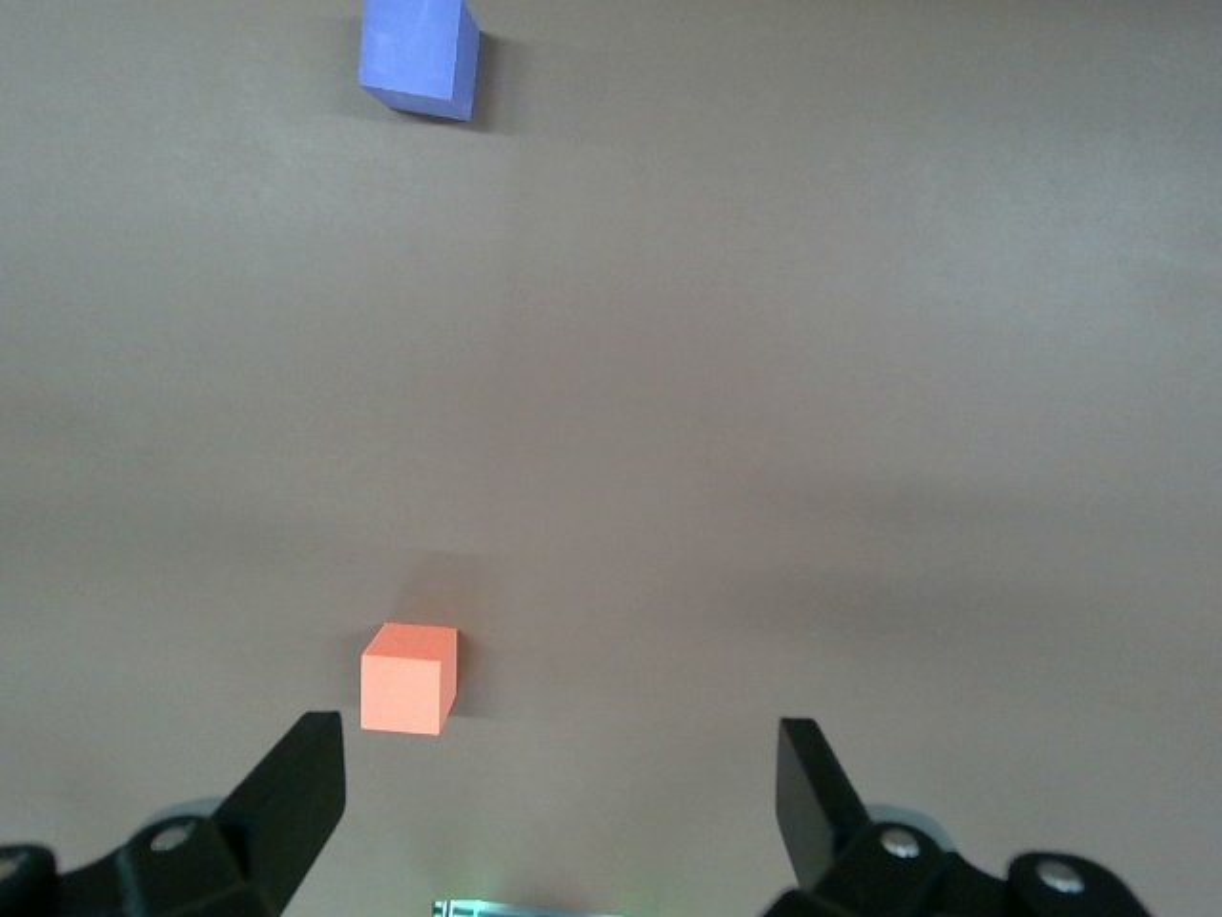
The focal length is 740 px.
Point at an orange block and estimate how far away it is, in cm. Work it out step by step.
Location: (409, 663)
Opposite edges: (406, 731), (410, 624)
Apparent size = √((410 - 406)² + (731 - 624)²) = 107 px
Real size ≈ 8.2 cm
Depth = focal length × real size / apparent size = 740 × 8.2 / 107 = 56.7 cm
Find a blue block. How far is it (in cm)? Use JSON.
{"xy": [417, 42], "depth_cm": 45.6}
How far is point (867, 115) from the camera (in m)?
0.522
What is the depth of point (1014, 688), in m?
0.623
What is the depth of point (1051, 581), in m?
0.602
